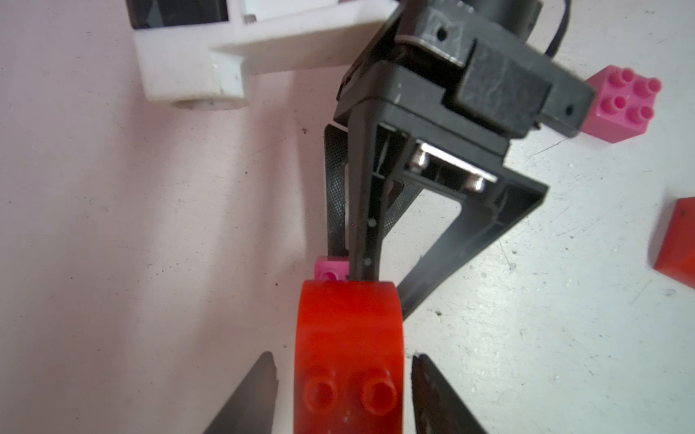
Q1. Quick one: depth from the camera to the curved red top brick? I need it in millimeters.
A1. 73

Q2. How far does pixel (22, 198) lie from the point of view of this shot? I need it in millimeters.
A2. 173

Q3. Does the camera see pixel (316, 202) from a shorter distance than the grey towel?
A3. not visible

